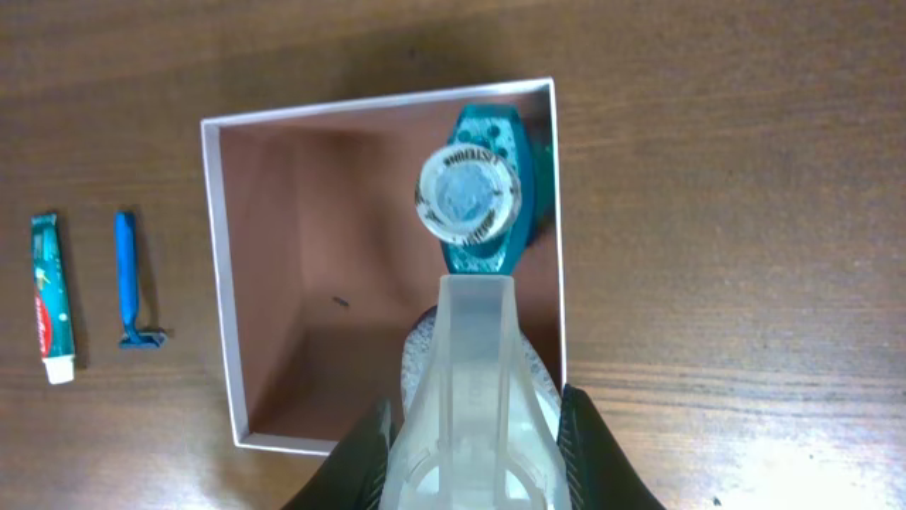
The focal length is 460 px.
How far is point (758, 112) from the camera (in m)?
0.28
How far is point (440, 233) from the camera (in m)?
0.14
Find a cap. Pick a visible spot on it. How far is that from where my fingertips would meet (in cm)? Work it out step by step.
Where the fingertips would meet: pixel (447, 422), depth ≈ 9.5 cm
Cap: pixel (467, 190), depth ≈ 14.1 cm
Forward = object depth − fingertip depth = 14.1 − 9.5 = 4.6 cm
Right of the fingertips ≈ 0.6 cm
Down from the fingertips ≈ -5.4 cm
Total distance = √(forward² + right² + down²) = √(4.6² + 0.6² + (-5.4)²) = 7.1 cm
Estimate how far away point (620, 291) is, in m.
0.30
